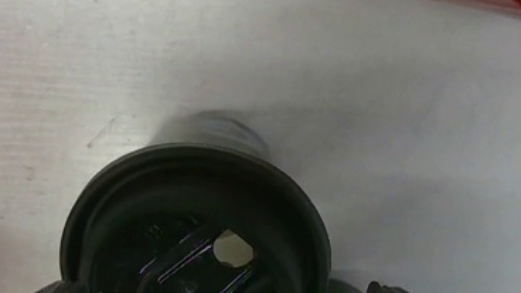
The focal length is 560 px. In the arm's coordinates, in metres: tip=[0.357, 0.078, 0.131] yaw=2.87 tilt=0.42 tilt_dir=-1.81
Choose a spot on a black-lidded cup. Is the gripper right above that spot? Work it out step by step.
Black-lidded cup: pixel (196, 246)
Going straight down, the gripper lands at: (217, 226)
Offset right in the image: about -0.006 m
Offset up in the image: about -0.008 m
Image right, in the arm's axes = (cos(yaw), sin(yaw)) = (cos(2.87), sin(2.87)) = (-0.963, 0.268)
Image up, in the arm's axes = (-sin(yaw), cos(yaw)) = (-0.268, -0.963)
Move = offset right * image right + offset up * image up = -0.006 * (-0.963, 0.268) + (-0.008) * (-0.268, -0.963) = (0.008, 0.006) m
Target = tip + move = (0.357, 0.078) + (0.008, 0.006) = (0.365, 0.084) m
Distance to move = sqrt(0.008^2 + 0.006^2) = 0.010 m
Lined up (within 0.02 m)? 0.010 < 0.02, so yes
